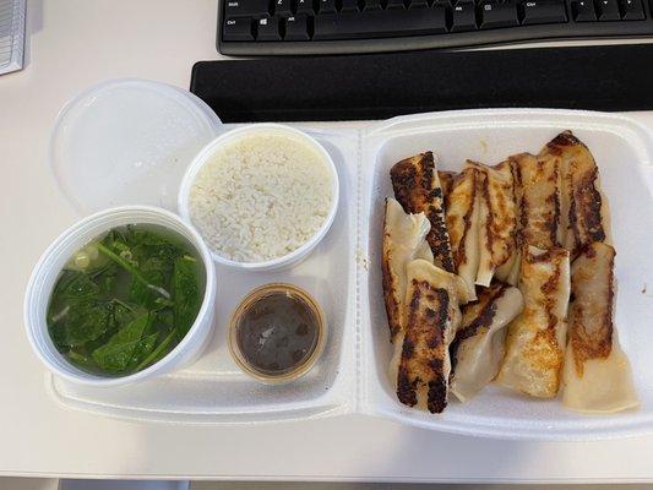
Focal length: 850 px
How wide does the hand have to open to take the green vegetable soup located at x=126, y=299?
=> 9.2 cm.
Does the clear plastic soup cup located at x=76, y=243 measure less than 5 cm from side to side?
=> No.
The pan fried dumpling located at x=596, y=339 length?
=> 11.0 cm.
